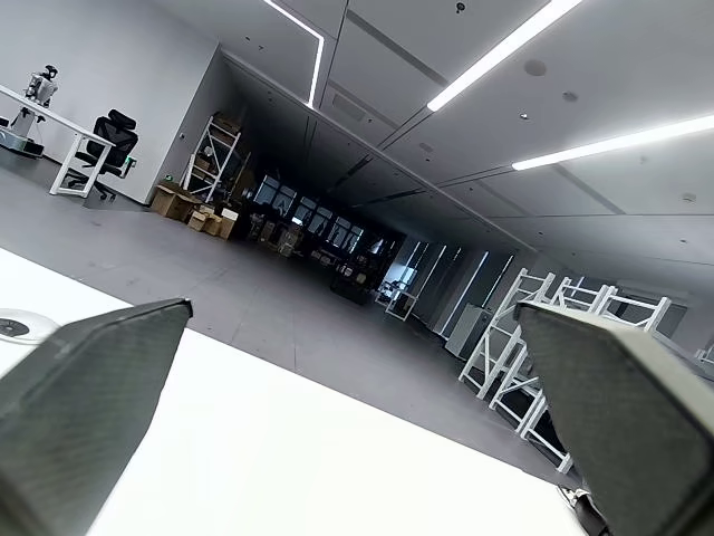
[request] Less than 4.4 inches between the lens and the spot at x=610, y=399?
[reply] Yes
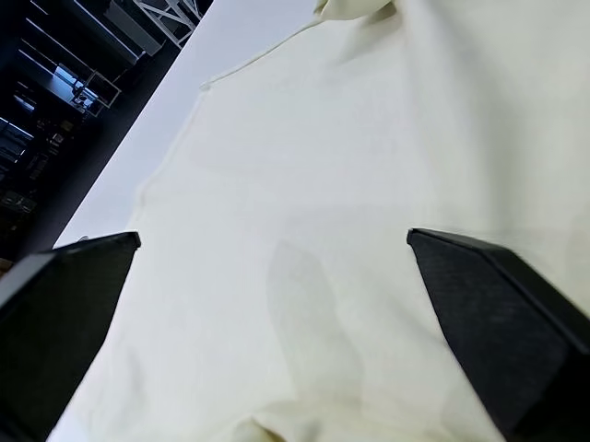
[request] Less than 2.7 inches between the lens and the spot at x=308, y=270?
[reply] No
